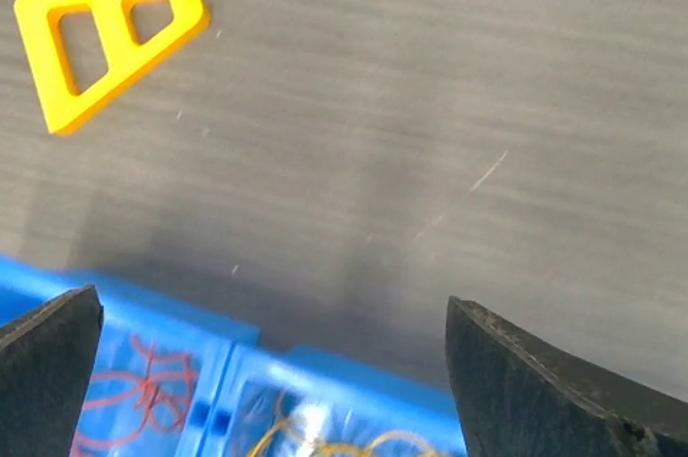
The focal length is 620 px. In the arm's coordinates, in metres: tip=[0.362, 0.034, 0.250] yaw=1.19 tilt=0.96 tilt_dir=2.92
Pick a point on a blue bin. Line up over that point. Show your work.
Blue bin: at (164, 339)
Going straight down, the gripper lands at: (359, 289)
Gap right in the image ≈ -0.081 m
Gap up in the image ≈ -0.023 m
Image right, in the arm's axes = (cos(yaw), sin(yaw)) = (cos(1.19), sin(1.19)) = (0.372, 0.928)
Image up, in the arm's axes = (-sin(yaw), cos(yaw)) = (-0.928, 0.372)
Move = gap right × image right + gap up × image up = -0.081 × (0.372, 0.928) + (-0.023) × (-0.928, 0.372) = (-0.009, -0.084) m
New position = tip + move = (0.362, 0.034) + (-0.009, -0.084) = (0.353, -0.050) m
Distance to move = √((-0.009)² + (-0.084)²) = 0.084 m
Already lined up (within 0.02 m)? 0.084 ≥ 0.02, so no
